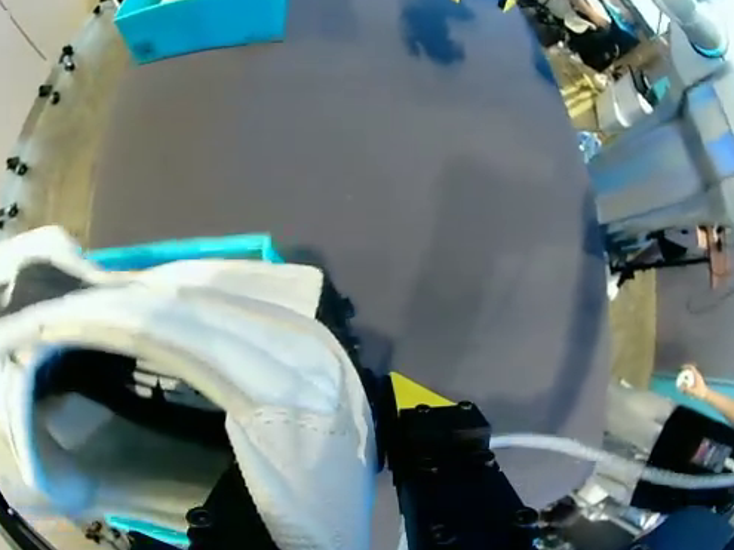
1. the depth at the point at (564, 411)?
49.5 cm.
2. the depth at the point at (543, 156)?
52.4 cm.
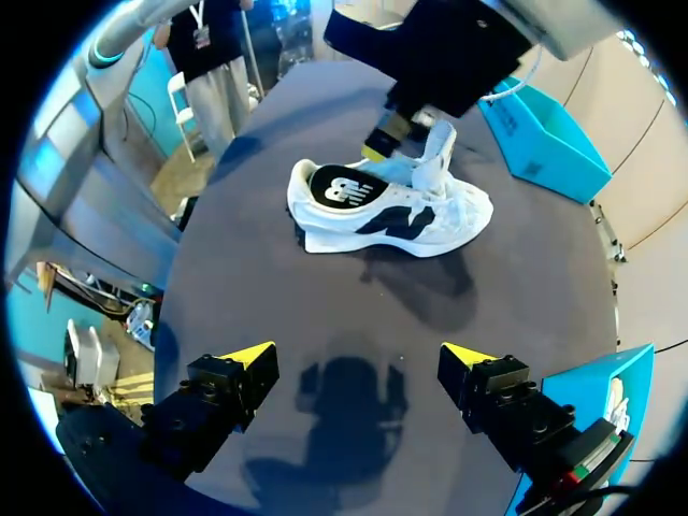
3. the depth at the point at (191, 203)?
84.7 cm.
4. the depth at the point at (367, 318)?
28.2 cm.
